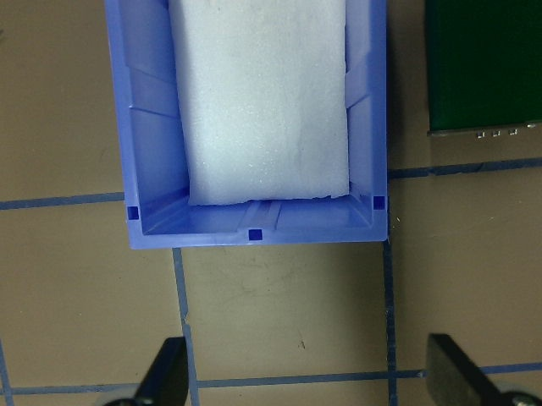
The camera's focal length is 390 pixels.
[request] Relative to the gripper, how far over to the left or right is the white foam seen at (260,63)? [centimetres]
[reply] Left: 2.7 cm.
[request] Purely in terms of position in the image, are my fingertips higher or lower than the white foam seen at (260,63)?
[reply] Lower.
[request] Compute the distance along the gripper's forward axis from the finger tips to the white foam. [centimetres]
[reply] 24.5 cm.
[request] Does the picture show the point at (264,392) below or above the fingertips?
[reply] Below.
